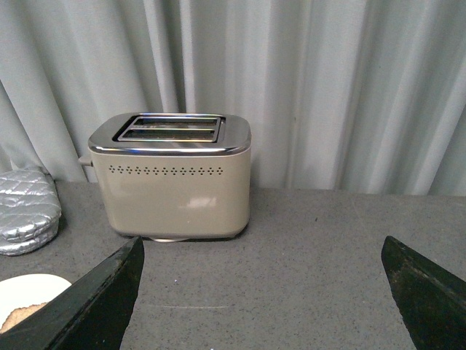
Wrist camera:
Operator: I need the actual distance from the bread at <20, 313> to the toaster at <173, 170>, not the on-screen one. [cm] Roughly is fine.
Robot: 28
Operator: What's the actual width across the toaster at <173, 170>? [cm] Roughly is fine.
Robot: 24
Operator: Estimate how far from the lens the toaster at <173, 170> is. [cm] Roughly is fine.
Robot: 43
